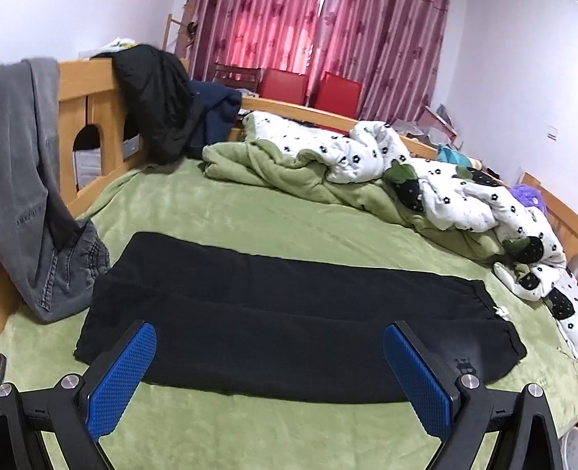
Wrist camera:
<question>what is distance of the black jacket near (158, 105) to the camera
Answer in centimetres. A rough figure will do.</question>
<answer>69 cm</answer>
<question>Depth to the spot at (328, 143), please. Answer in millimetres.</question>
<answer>871 mm</answer>
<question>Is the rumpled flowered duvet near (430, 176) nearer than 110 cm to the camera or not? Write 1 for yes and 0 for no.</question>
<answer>1</answer>
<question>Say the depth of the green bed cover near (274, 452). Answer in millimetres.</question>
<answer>267 mm</answer>
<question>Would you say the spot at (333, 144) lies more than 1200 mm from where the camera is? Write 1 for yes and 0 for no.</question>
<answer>0</answer>
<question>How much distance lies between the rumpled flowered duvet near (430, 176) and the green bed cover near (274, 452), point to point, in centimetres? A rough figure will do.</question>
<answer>97 cm</answer>
